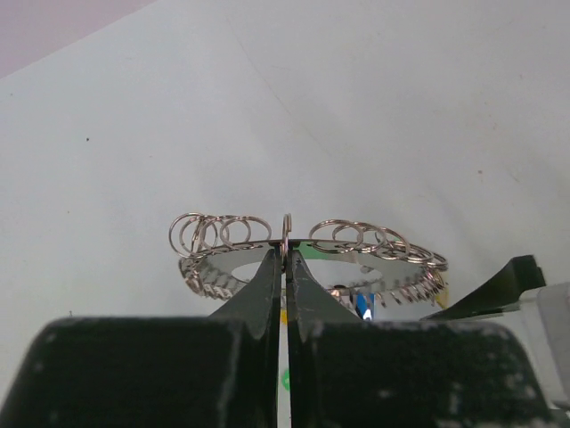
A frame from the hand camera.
> Checking: how far is the point at <93, 263> from my camera right now? (in centimeters) Reply in plain English.
I'd estimate 39.2 cm.
> Checking: how far is the point at <316, 15> from my camera right now? (in centimeters) Reply in plain English.
I'd estimate 46.4 cm.
> Checking: how far is the point at <480, 53> from my camera right now? (in centimeters) Reply in plain English.
I'd estimate 41.9 cm.
> Checking: how far is the point at <136, 140> from my camera right now? (in centimeters) Reply in plain English.
I'd estimate 43.6 cm.
